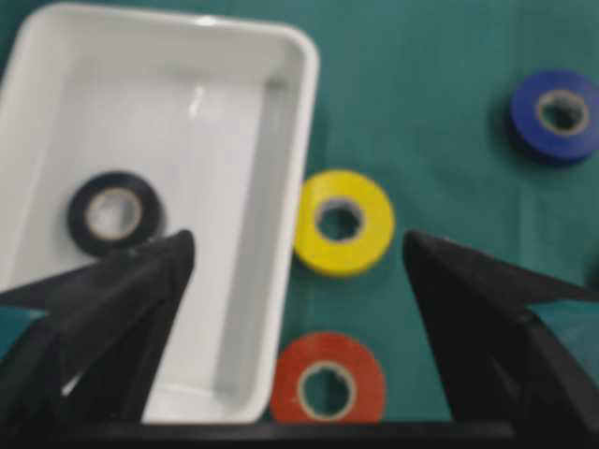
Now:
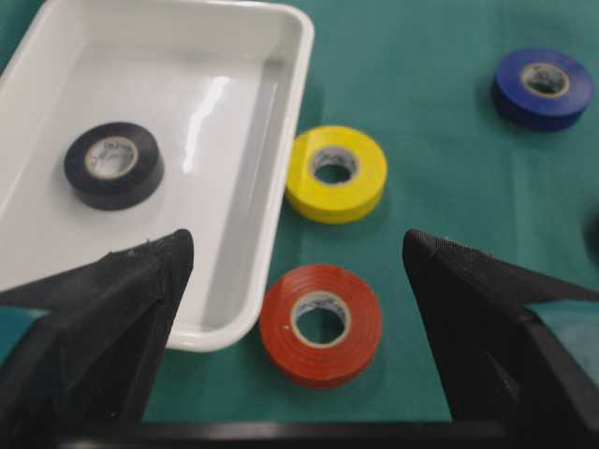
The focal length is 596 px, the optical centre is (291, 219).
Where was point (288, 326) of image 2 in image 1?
[296, 400]
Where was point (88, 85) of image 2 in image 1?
[82, 114]
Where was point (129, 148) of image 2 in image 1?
[131, 203]
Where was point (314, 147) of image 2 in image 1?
[319, 197]
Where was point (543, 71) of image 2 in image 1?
[560, 101]
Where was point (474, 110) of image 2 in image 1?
[484, 143]
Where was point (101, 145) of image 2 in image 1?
[102, 198]
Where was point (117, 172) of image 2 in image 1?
[121, 233]
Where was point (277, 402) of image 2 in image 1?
out of view
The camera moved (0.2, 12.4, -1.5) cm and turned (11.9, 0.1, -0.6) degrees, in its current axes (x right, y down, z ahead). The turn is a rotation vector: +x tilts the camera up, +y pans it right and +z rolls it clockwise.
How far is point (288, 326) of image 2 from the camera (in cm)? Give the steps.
In image 1: (296, 400)
Lens distortion: small
Without the rotation = (296, 400) rotated by (-11.9, -0.1, 0.6) degrees = (293, 547)
Shift in y = 547 - 326 = 221 px
Pixels from centre = 547 - 219 = 328 px
Depth = (focal length · move down - pixels from centre · move ahead) / shift = (596 · 12.4 - 328 · (-1.5)) / 221 = (7390.4 - (-492)) / 221 = 7882.4 / 221 = 35.7 cm
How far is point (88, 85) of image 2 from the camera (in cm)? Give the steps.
In image 1: (82, 114)
Lens distortion: small
Without the rotation = (82, 114) rotated by (-11.9, -0.1, 0.6) degrees = (84, 237)
Shift in y = 237 - 85 = 152 px
Pixels from centre = 237 - 219 = 18 px
Depth = (focal length · move down - pixels from centre · move ahead) / shift = (596 · 12.4 - 18 · (-1.5)) / 152 = (7390.4 - (-27)) / 152 = 7417.4 / 152 = 48.8 cm
